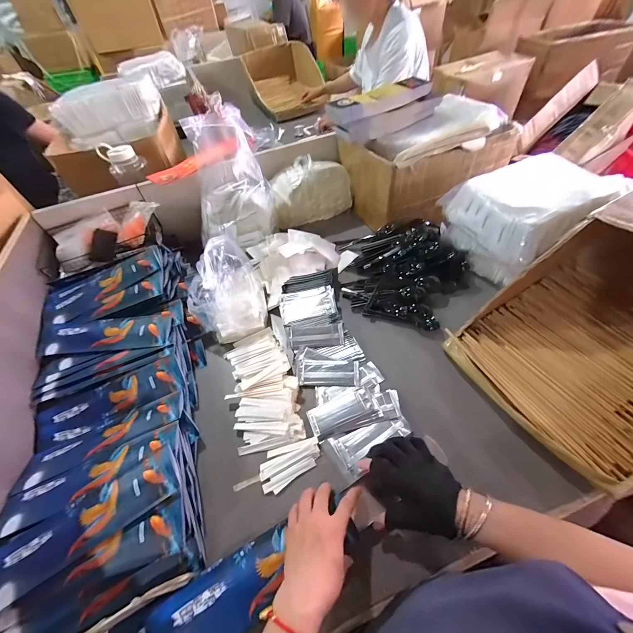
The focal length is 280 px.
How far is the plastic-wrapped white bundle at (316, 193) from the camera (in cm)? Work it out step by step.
Endpoints: (272, 196), (350, 182)
True span ≈ 25.0 cm
Span in the image = √((350 − 272)² + (196 − 182)²) = 79 px
Distance from the camera = focal length × true span ÷ span in the image = 280 × 25.0 ÷ 79 = 88.6 cm
